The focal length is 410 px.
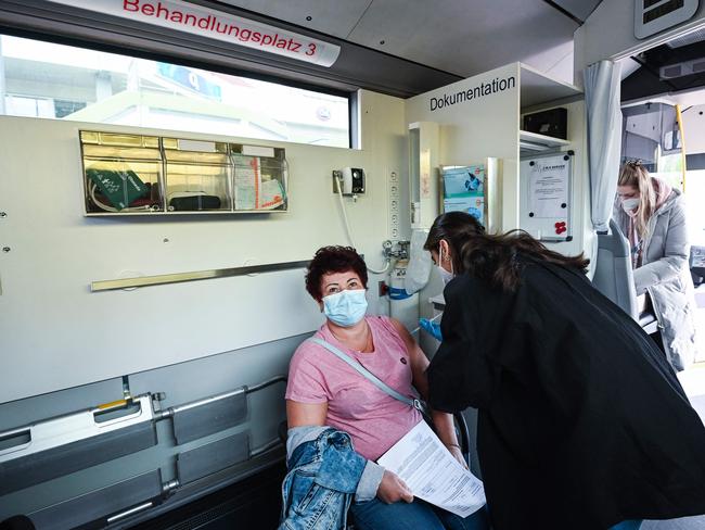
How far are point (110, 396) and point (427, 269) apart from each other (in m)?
1.80

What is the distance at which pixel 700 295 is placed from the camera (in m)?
4.21

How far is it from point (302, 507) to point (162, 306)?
1071 mm

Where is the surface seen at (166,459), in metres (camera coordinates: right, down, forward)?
(-0.87, 0.91, 1.90)

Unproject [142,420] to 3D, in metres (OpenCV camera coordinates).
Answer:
(-0.89, 0.66, 1.72)

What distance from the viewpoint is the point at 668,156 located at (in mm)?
3408

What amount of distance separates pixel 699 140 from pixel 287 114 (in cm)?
371

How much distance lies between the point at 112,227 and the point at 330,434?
3.97ft

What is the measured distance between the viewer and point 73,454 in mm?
1599

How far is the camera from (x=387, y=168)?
259 cm

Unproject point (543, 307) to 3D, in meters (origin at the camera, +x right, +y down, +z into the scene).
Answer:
(0.47, 0.10, 1.00)

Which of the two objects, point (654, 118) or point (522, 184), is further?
point (654, 118)

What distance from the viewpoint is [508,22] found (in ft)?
7.00

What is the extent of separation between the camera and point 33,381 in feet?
5.17

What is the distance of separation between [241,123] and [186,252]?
0.72 metres

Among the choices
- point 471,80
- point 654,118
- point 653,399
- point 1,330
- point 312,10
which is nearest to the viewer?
point 653,399

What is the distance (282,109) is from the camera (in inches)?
88.6

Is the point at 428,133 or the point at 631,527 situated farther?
the point at 428,133

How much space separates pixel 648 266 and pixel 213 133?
2624mm

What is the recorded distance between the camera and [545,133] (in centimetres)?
240

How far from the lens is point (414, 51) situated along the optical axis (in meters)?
2.27

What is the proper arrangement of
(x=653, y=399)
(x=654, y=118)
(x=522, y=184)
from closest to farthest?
(x=653, y=399) → (x=522, y=184) → (x=654, y=118)

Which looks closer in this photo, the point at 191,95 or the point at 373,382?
the point at 373,382
